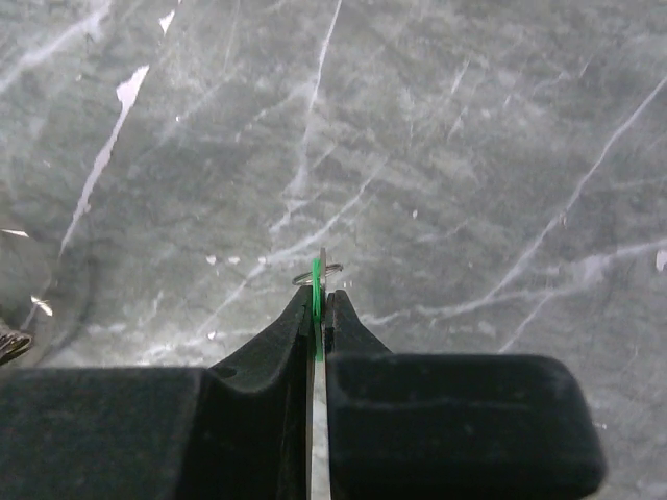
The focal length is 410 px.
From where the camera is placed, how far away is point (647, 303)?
18.5 centimetres

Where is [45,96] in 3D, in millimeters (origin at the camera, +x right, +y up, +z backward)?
(-144, 73, -197)

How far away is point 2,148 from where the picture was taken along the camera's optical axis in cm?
19.7

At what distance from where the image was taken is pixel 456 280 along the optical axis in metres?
0.188

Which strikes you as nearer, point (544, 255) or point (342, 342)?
point (342, 342)

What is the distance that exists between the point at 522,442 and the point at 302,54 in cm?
19.4

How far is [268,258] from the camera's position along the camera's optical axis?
7.55 inches

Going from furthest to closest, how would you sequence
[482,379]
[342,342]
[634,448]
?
1. [634,448]
2. [342,342]
3. [482,379]

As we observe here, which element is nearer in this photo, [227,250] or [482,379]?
[482,379]

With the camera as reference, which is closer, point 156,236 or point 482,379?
point 482,379

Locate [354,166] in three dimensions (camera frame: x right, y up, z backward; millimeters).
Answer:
(6, 38, -191)

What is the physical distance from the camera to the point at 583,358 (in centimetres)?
18.6

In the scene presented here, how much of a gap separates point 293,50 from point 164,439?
7.58 inches

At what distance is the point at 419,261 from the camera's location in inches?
7.45

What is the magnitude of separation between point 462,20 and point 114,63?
0.550 ft

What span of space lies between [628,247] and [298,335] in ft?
0.547

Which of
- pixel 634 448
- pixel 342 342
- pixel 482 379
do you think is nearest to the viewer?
pixel 482 379

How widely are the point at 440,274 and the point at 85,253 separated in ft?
0.553

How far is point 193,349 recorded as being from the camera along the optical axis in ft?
0.630

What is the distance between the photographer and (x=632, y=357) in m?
0.185

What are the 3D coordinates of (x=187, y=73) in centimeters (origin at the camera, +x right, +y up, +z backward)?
(-7.4, 8.3, -19.5)

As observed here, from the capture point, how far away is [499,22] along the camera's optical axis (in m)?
0.190

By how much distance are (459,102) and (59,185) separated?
7.66 inches
